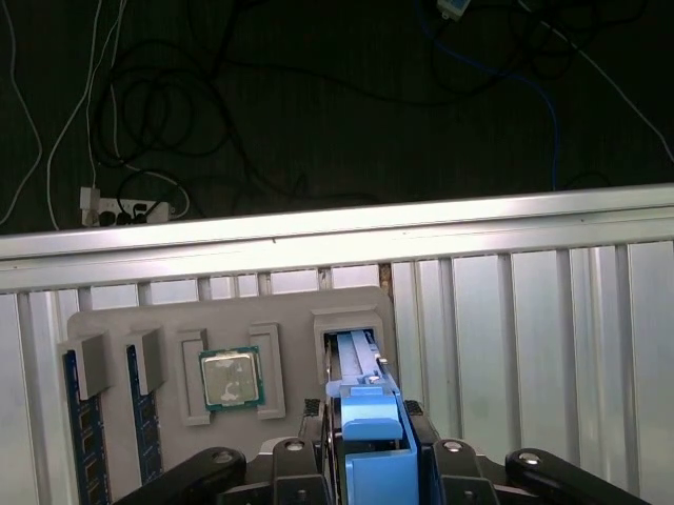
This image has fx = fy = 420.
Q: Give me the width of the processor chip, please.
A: approximately 0.036 metres
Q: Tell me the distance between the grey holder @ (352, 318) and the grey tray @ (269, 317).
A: approximately 0.055 metres
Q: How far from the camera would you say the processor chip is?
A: approximately 0.256 metres
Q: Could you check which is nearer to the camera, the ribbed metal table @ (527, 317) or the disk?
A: the disk
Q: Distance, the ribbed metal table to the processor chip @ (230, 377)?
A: approximately 0.198 metres
